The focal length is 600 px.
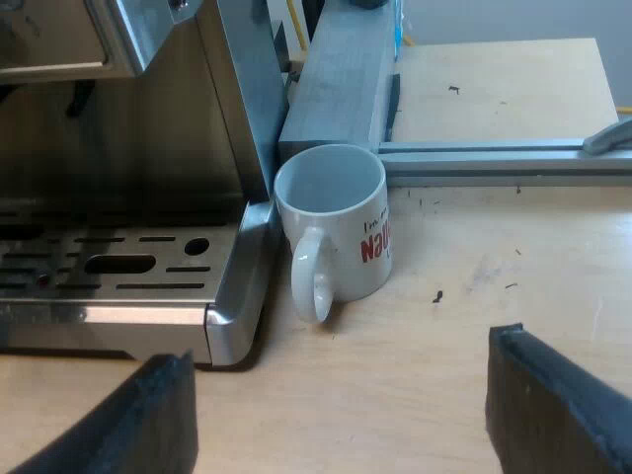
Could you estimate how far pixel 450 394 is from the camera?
1.325 feet

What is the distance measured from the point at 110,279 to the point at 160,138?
0.114 meters

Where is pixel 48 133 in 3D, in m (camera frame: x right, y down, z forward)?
(-0.217, -0.090, 0.479)

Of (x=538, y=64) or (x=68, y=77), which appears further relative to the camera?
(x=538, y=64)

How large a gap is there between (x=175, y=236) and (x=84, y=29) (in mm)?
206

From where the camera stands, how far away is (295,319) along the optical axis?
46.7cm

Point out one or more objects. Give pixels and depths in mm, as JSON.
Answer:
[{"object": "white mug", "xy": [336, 232], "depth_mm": 417}]

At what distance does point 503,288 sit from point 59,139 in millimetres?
365

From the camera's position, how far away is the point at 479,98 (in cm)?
64.9

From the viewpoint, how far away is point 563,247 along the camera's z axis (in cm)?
48.3

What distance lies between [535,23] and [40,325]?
3.854 ft

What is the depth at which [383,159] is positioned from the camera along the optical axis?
54.3 cm

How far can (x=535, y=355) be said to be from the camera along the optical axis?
0.324 ft

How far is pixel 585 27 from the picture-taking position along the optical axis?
1249 millimetres

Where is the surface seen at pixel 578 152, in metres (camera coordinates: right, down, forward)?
(0.216, -0.082, 0.518)

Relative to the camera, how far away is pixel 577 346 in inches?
16.42
